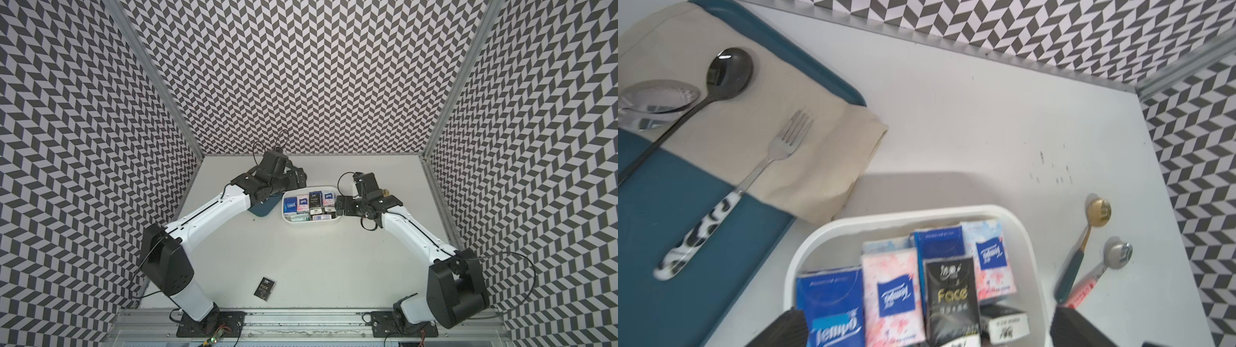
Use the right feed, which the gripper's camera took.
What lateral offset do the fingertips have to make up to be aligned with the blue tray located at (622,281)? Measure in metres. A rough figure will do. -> 0.24 m to the left
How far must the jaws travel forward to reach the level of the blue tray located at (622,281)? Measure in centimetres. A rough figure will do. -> 9 cm
